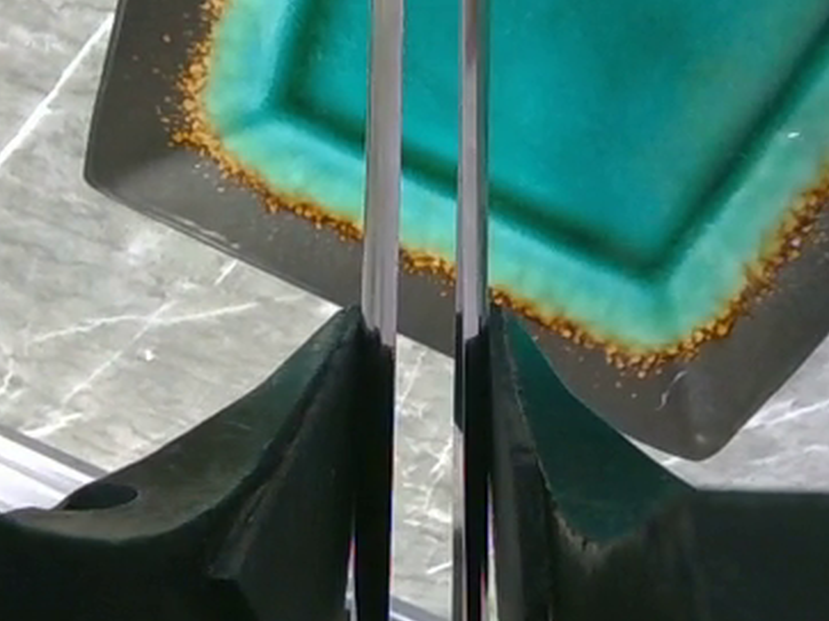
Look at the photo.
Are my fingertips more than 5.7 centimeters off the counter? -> yep
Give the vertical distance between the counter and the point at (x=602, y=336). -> 1.7 centimeters
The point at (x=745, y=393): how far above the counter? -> 2.6 centimeters
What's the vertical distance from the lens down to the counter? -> 23.1 centimeters
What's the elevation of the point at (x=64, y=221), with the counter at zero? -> 0.0 centimeters
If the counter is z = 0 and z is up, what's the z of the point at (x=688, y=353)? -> 1.9 centimeters
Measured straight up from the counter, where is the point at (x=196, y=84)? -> 1.6 centimeters
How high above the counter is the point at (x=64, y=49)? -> 0.0 centimeters
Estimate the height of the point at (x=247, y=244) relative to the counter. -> 2.2 centimeters
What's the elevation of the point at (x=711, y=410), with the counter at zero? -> 2.5 centimeters
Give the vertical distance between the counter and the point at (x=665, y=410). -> 2.2 centimeters
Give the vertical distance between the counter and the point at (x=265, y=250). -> 2.1 centimeters
